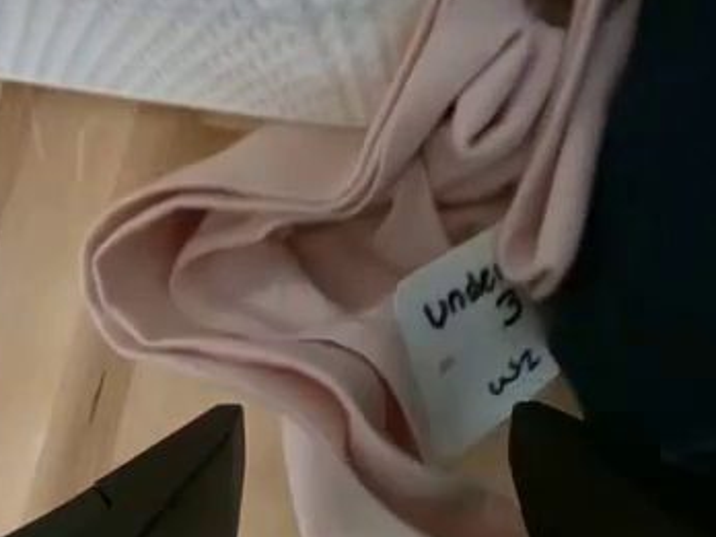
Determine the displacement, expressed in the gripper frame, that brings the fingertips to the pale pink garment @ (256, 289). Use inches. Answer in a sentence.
Shift 0.8 in to the left, 0.6 in up and 1.4 in forward.
